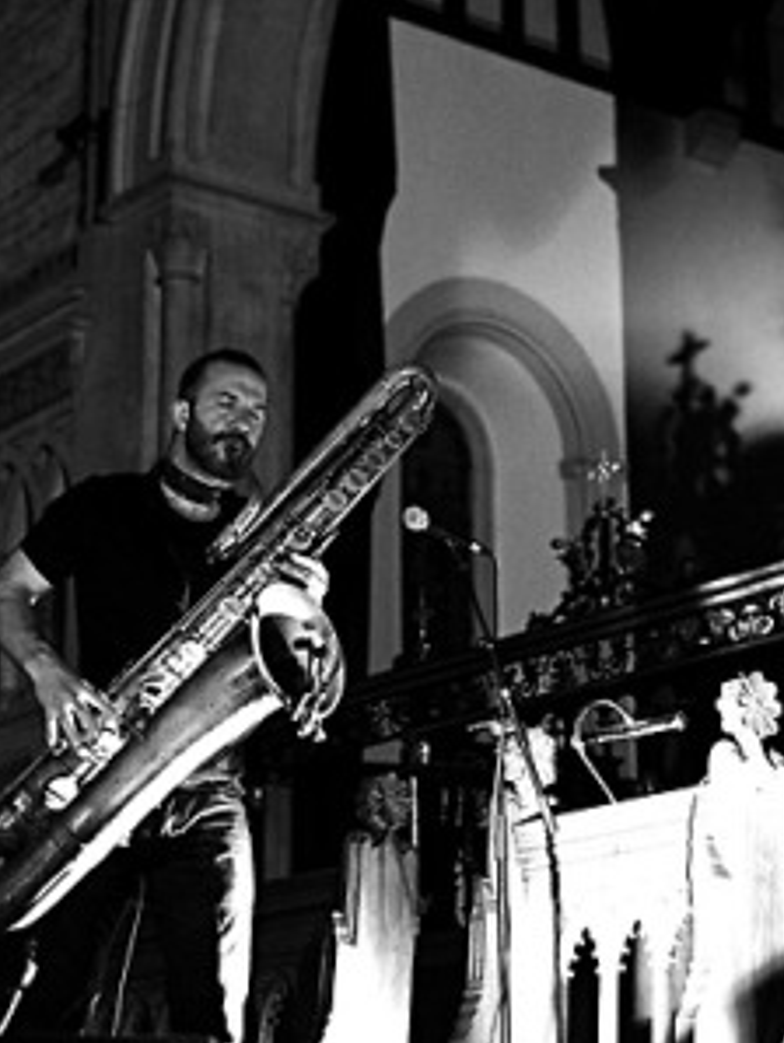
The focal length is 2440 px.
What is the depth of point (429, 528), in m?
4.64
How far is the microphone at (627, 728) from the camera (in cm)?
480.1
